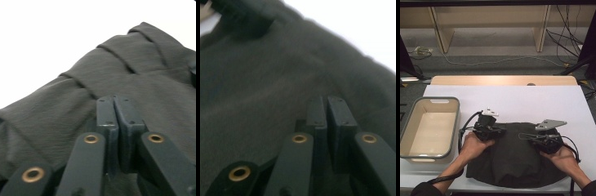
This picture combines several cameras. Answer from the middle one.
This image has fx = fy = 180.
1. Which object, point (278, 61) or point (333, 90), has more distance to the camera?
point (278, 61)
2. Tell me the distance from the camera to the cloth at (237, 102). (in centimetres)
15.8 cm
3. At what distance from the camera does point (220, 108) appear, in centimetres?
15.7 cm
